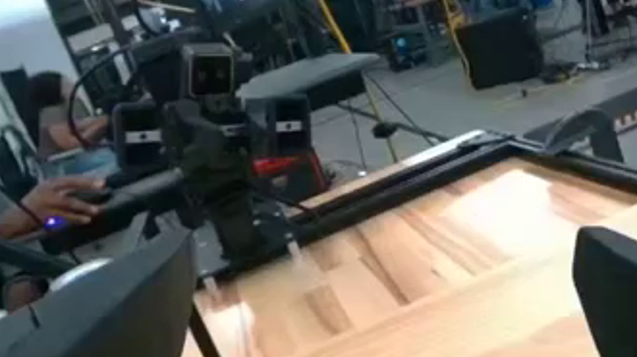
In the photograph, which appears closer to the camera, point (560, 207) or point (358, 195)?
point (560, 207)

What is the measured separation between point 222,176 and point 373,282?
23.6cm

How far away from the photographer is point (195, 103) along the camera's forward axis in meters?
0.611

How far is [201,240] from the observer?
2.661ft

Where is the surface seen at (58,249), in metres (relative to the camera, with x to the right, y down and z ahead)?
(-0.460, 0.125, 1.130)

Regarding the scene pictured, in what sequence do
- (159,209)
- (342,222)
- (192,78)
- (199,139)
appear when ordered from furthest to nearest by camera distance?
(159,209), (342,222), (192,78), (199,139)

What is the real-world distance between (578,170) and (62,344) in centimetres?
67.6

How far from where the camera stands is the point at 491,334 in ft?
1.283

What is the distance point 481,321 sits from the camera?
408 millimetres

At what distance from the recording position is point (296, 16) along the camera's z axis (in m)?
1.172

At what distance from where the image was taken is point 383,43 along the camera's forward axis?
4.880 m

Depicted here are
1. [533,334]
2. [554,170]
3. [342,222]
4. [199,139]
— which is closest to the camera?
[533,334]

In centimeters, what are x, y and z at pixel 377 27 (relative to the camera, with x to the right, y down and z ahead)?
(46.3, -118.2, 485.0)

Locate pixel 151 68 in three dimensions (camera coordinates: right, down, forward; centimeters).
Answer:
(-17.2, -11.4, 64.6)

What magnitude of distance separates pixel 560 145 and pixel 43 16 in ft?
14.788

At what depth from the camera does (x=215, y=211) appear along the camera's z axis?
758 mm

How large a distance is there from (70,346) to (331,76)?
112.6cm

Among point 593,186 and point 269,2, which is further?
point 269,2

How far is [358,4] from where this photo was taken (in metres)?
4.814

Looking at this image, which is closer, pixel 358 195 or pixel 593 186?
pixel 593 186

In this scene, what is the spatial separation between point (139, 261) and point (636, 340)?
0.236ft

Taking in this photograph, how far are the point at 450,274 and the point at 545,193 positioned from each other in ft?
0.547

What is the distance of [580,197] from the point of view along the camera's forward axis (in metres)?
0.625
